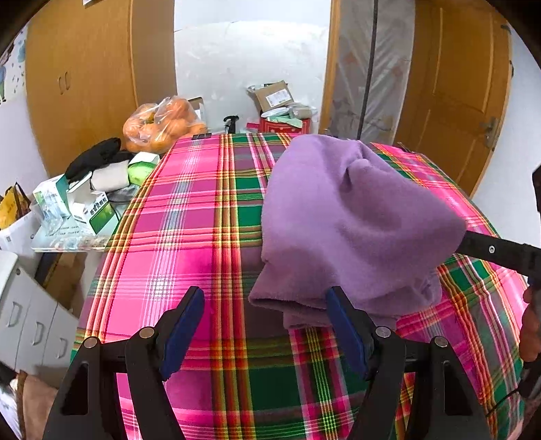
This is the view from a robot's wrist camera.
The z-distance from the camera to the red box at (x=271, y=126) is 110.7 centimeters.
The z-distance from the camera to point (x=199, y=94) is 116.1 centimeters.
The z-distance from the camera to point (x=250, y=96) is 121.1 centimeters.
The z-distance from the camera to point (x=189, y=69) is 102.9 centimeters.
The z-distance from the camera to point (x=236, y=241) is 24.1 centimeters.
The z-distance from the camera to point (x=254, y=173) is 35.6 centimeters.
